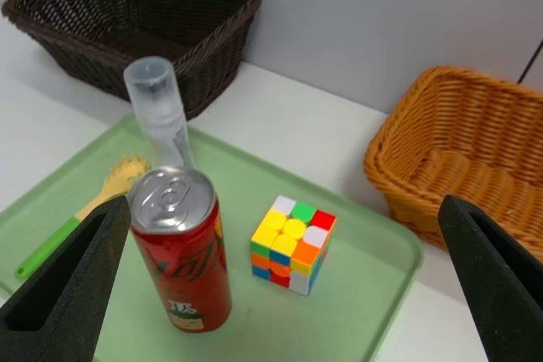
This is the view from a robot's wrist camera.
Would the multicoloured puzzle cube go between two walls 0.1 m apart? Reply YES or NO.
YES.
How wide do my fingers need to spread to hold the can?
Roughly 0.052 m.
Next: the can or the multicoloured puzzle cube, which is closer to the camera?
The can.
